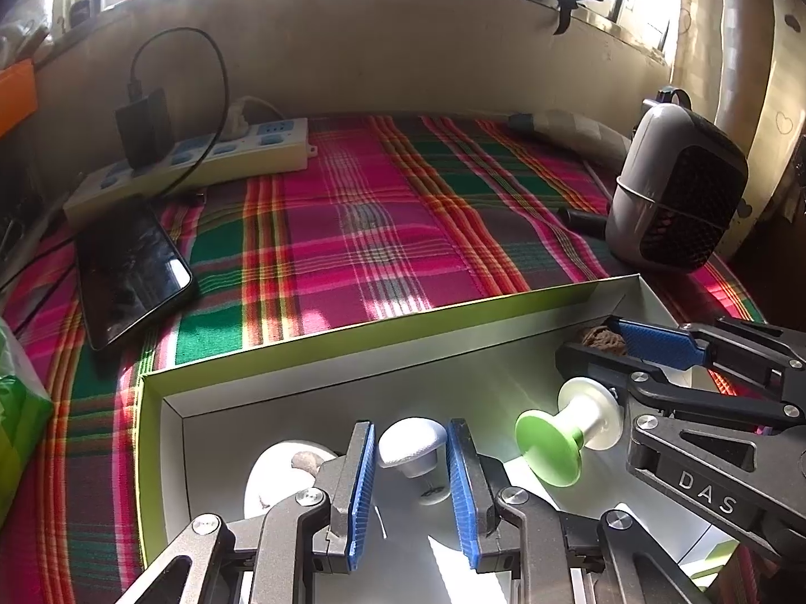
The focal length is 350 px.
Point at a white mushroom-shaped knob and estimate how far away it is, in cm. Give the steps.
Location: (413, 445)
Edge pixels: (382, 435), (438, 456)
Size in pixels = sqrt((438 - 382)**2 + (456 - 435)**2) = 60 px
Real size ~ 2.0 cm
Depth = focal length * real size / size in pixels = 350 * 2.0 / 60 = 11.7 cm
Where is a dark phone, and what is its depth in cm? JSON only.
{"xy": [129, 274], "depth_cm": 15.7}
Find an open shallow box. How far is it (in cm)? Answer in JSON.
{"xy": [354, 336], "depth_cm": 12.2}
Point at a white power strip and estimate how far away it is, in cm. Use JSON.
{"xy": [251, 159], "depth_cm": 22.9}
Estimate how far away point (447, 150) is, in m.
0.30
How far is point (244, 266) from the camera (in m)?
0.18
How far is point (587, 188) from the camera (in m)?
0.30
